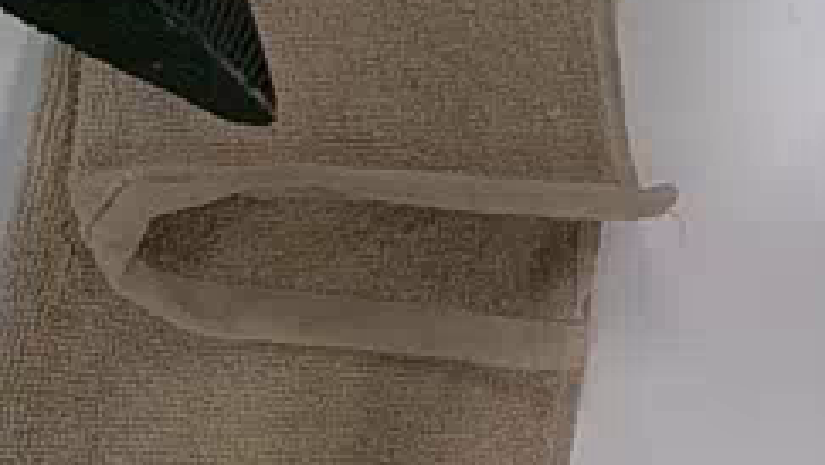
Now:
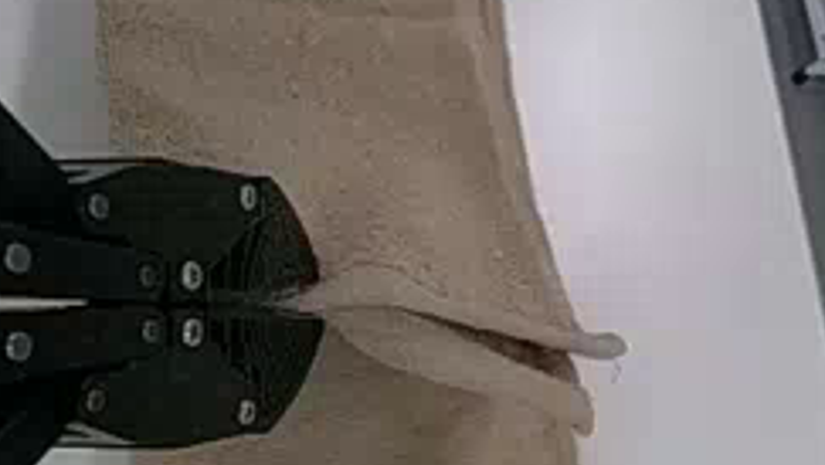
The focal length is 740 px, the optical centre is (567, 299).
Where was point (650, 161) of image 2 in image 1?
[790, 229]
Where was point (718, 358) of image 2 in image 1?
out of view
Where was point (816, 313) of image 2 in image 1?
out of view
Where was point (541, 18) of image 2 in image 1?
[678, 9]
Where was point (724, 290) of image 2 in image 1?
out of view
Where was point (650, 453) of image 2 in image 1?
out of view
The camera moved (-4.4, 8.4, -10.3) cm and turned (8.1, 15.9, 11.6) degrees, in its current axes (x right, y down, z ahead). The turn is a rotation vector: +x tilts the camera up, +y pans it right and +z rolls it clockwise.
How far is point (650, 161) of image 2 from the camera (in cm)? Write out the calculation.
Match in image 1: (790, 229)
Lens distortion: small
With the camera's turn undone = (790, 229) rotated by (-8.1, -15.9, -11.6) degrees = (571, 313)
Parallax in y = 313 − 161 = 152 px
Pixels from centre = 313 − 299 = 14 px
Depth = (focal length × move down − pixels from centre × move ahead) / parallax = (740 × 8.4 − 14 × (-10.3)) / 152 = (6216 − (-144.2)) / 152 = 6360.2 / 152 = 41.8 cm
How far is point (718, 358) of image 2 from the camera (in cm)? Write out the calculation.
Match in image 1: out of view, so can't triangulate
Depth ≈ 39.8 cm
